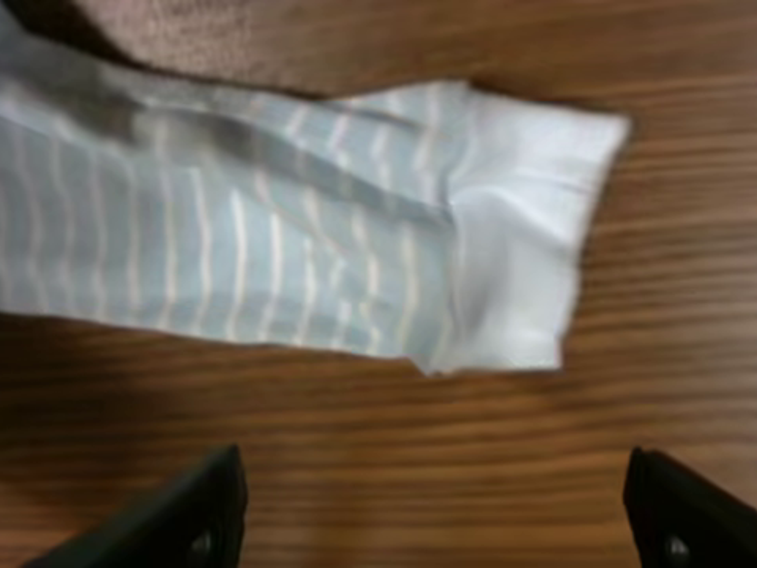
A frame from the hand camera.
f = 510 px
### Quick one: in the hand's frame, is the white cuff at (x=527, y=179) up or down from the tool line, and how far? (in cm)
4.4 up

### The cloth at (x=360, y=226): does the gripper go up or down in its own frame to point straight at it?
up

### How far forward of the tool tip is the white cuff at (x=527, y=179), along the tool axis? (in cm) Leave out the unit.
4.5

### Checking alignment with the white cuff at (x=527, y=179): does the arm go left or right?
right

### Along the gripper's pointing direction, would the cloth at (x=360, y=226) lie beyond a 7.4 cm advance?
no

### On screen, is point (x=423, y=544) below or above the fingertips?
below

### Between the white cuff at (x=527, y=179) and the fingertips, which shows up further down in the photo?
the fingertips

